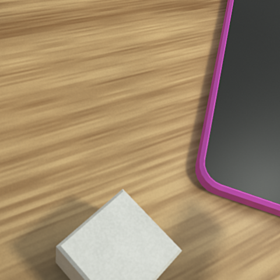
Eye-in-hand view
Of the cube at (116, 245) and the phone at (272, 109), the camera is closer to the cube.
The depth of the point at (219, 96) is 0.17 m.
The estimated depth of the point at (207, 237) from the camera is 0.14 m.
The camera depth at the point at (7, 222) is 0.12 m.
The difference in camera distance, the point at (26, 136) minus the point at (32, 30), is -0.03 m.
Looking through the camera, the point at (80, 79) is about 0.16 m away.
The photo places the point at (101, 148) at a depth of 0.15 m.
